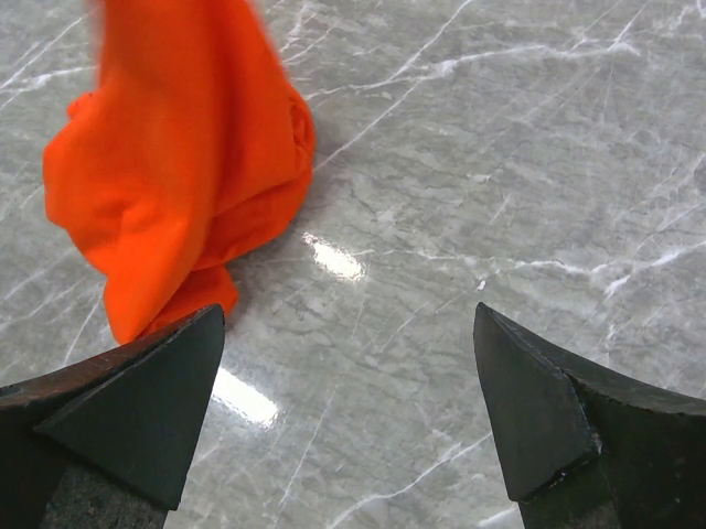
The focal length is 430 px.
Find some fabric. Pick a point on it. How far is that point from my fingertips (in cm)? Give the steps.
Where the fingertips would meet: pixel (346, 316), depth ≈ 14.9 cm
Fabric: pixel (178, 168), depth ≈ 26.7 cm
Forward = object depth − fingertip depth = 26.7 − 14.9 = 11.8 cm
Right of the fingertips ≈ -10.9 cm
Down from the fingertips ≈ -7.7 cm
Distance = √(forward² + right² + down²) = √(11.8² + (-10.9)² + (-7.7)²) = 17.8 cm
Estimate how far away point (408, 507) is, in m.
0.283
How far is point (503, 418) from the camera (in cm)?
11.6
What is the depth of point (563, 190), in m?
0.321
